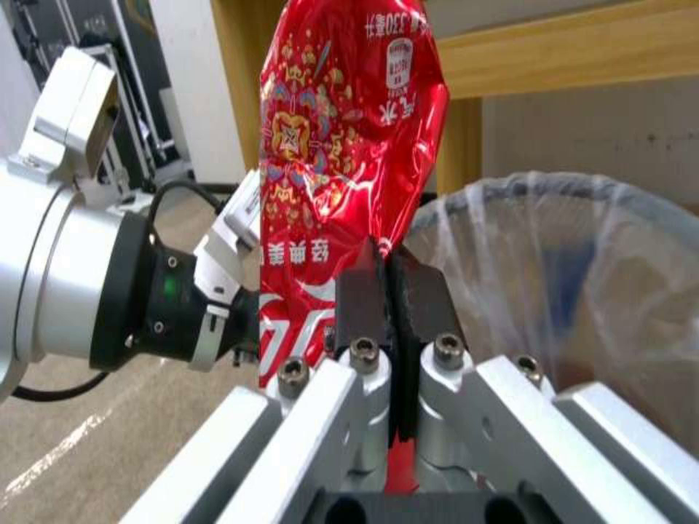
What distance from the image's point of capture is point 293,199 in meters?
0.146

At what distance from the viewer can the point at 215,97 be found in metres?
1.851

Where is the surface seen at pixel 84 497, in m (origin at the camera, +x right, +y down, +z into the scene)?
(-0.516, 0.344, 0.683)

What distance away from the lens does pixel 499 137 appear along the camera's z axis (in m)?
1.131

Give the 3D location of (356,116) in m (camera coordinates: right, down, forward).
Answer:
(0.002, -0.043, 0.141)

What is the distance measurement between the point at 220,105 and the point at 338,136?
6.309ft

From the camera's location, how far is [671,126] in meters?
0.915

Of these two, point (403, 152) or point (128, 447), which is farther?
point (128, 447)

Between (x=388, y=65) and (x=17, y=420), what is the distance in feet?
3.940

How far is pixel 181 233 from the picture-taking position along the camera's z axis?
5.587 feet

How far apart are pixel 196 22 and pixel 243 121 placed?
3.009ft

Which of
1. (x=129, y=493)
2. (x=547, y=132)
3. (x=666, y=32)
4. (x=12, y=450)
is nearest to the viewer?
(x=666, y=32)

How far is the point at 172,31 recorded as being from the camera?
6.106 feet

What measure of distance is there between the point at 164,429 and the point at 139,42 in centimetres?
276.0

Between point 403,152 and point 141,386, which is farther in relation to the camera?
point 141,386

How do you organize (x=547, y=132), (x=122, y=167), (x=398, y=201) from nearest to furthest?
(x=398, y=201)
(x=547, y=132)
(x=122, y=167)

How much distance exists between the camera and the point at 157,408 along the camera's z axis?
82.5 cm

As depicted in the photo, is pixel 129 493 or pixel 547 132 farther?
pixel 547 132

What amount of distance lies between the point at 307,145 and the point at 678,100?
1158 mm

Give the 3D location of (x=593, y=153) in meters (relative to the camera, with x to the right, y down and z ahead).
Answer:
(0.698, -0.232, 1.020)

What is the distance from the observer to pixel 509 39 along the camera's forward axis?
0.655 meters

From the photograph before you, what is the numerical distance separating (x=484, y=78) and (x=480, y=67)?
0.020m

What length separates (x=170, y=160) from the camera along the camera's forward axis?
3.144 meters
